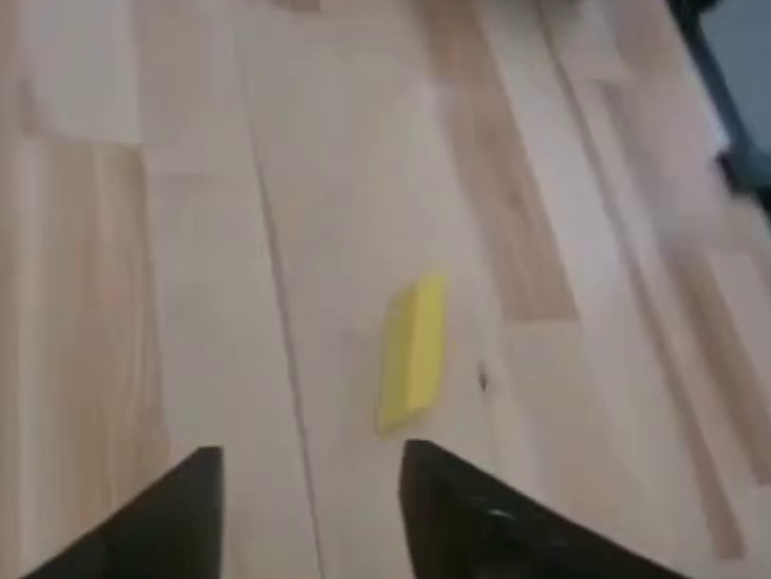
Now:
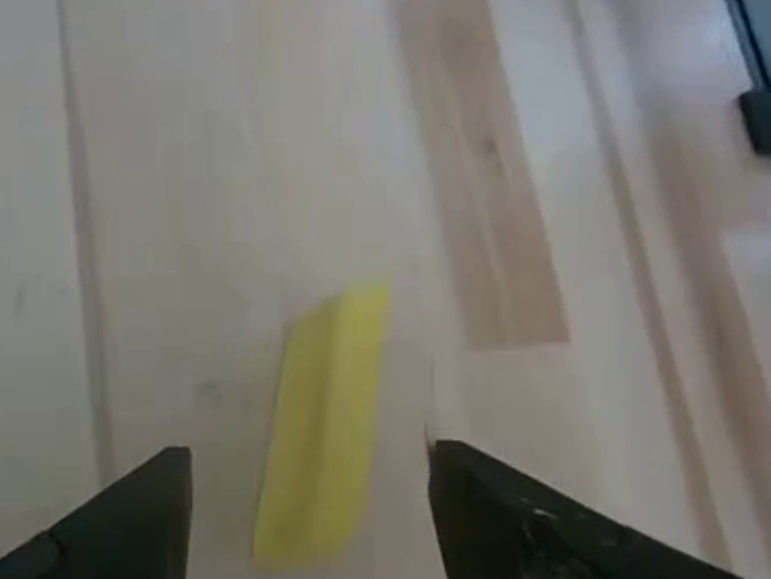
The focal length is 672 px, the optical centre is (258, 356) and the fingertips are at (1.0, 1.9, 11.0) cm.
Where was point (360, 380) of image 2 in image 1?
[435, 332]
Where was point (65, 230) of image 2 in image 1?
[265, 255]
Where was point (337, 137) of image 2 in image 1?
[413, 197]
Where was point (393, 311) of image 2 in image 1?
[454, 295]
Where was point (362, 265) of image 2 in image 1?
[433, 267]
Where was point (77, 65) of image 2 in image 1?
[265, 169]
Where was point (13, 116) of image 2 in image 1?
[234, 198]
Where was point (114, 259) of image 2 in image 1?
[292, 268]
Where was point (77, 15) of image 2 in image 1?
[263, 142]
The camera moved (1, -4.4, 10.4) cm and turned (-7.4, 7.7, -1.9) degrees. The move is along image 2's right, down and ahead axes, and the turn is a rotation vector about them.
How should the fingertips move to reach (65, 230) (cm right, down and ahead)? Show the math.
Match in image 1: (265, 255)
Lens distortion: small
Without the rotation = (265, 255) rotated by (7.4, -7.7, 1.9) degrees = (178, 162)
Parallax in x = 178 - 65 = 113 px
Pixels from centre = 178 - 258 = -80 px
Depth = (focal length * move right - pixels from centre * move ahead) / parallax = (672 * 1 - (-80) * 10.4) / 113 = (672 - (-832)) / 113 = 1504 / 113 = 13.3 cm
Right of the camera = (x - centre x) * depth / focal length = (65 - 258) * 13.3 / 672 = -3.8 cm
Down from the camera = (y - centre y) * depth / focal length = (230 - 356) * 13.3 / 672 = -2.5 cm
Offset = (right, down, depth) - fingertips = (-3.8, -2.5, 13.3) - (1.0, 1.9, 11.0) = (-4.8, -4.4, 2.3) cm
Between the fingers? no
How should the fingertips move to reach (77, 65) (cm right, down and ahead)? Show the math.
Match in image 1: (265, 169)
Lens distortion: small
Without the rotation = (265, 169) rotated by (7.4, -7.7, 1.9) degrees = (180, 68)
Parallax in x = 180 - 77 = 103 px
Pixels from centre = 180 - 258 = -78 px
Depth = (focal length * move right - pixels from centre * move ahead) / parallax = (672 * 1 - (-78) * 10.4) / 103 = (672 - (-811.2)) / 103 = 1483.2 / 103 = 14.4 cm
Right of the camera = (x - centre x) * depth / focal length = (77 - 258) * 14.4 / 672 = -3.9 cm
Down from the camera = (y - centre y) * depth / focal length = (65 - 356) * 14.4 / 672 = -6.2 cm
Offset = (right, down, depth) - fingertips = (-3.9, -6.2, 14.4) - (1.0, 1.9, 11.0) = (-4.9, -8.1, 3.4) cm
Between the fingers? no
